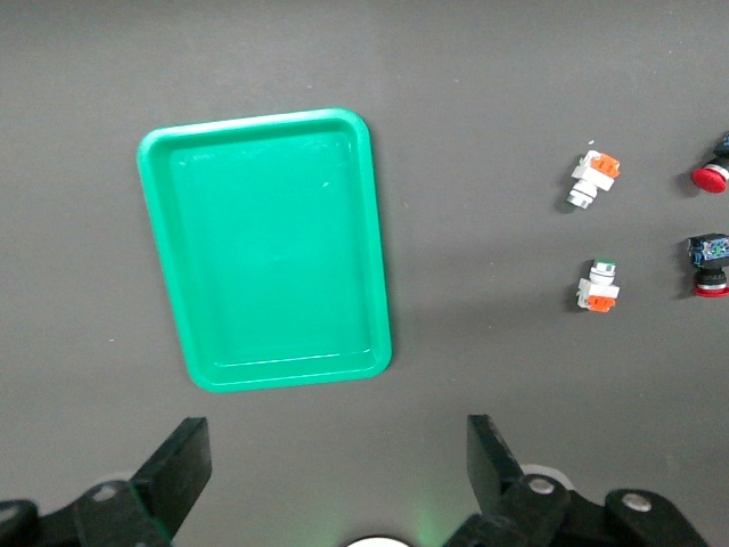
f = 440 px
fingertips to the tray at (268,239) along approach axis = 39 cm
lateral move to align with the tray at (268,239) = Left 11 cm
